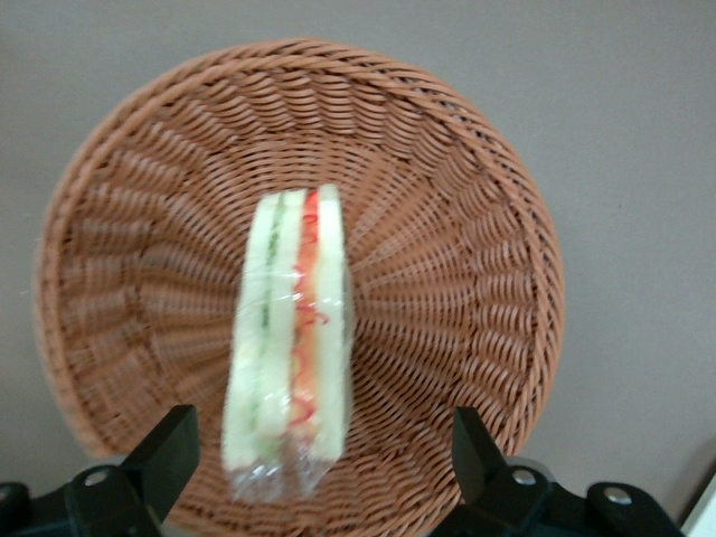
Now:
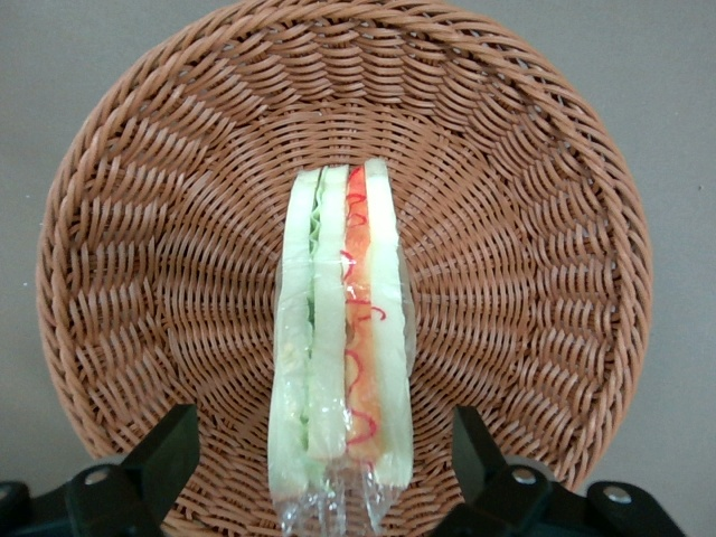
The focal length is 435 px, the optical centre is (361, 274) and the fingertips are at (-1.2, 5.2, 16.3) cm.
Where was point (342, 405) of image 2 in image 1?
[286, 393]
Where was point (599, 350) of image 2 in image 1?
[523, 349]
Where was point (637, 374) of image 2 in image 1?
[553, 370]
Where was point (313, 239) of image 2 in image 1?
[271, 255]
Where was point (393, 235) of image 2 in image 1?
[338, 252]
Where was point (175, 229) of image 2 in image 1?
[156, 244]
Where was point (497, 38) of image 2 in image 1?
[427, 85]
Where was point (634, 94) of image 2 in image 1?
[562, 124]
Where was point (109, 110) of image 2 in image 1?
[96, 144]
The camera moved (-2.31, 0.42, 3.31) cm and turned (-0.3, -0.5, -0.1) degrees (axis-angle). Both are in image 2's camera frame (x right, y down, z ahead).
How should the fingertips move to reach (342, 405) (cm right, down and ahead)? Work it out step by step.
Same point in image 1: (286, 393)
Lens distortion: small
With the camera's turn undone = (286, 393) rotated by (0.3, 0.5, 0.1) degrees = (290, 390)
Disparity in x = 290 − 342 = -52 px
Pixels from centre = 290 − 361 = -71 px
Depth = (focal length × move right − pixels from centre × move ahead) ÷ disparity = (435 × (-2.31) − (-71) × 3.31) ÷ (-52) = (-1004.85 − (-235.01)) ÷ (-52) = -769.84 ÷ (-52) = 14.8 cm
Right of the camera = (x − centre x) × depth ÷ focal length = (342 − 361) × 14.8 ÷ 435 = -0.6 cm
Down from the camera = (y − centre y) × depth ÷ focal length = (405 − 274) × 14.8 ÷ 435 = 4.5 cm
Offset = (right, down, depth) − fingertips = (-0.6, 4.5, 14.8) − (-1.2, 5.2, 16.3) = (0.6, -0.7, -1.5) cm
Between the fingers? maybe
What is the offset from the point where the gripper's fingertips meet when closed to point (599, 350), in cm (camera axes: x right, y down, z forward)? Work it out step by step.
Same point in image 1: (523, 349)
Lens distortion: small
With the camera's turn undone = (523, 349) rotated by (0.3, 0.5, 0.1) degrees = (527, 347)
Disparity in x = 527 − 599 = -72 px
Pixels from centre = 527 − 361 = 166 px
Depth = (focal length × move right − pixels from centre × move ahead) ÷ disparity = (435 × (-2.31) − 166 × 3.31) ÷ (-72) = (-1004.85 − 549.46) ÷ (-72) = -1554.31 ÷ (-72) = 21.6 cm
Right of the camera = (x − centre x) × depth ÷ focal length = (599 − 361) × 21.6 ÷ 435 = 11.8 cm
Down from the camera = (y − centre y) × depth ÷ focal length = (350 − 274) × 21.6 ÷ 435 = 3.8 cm
Offset = (right, down, depth) − fingertips = (11.8, 3.8, 21.6) − (-1.2, 5.2, 16.3) = (13.0, -1.4, 5.3) cm
Between the fingers? no
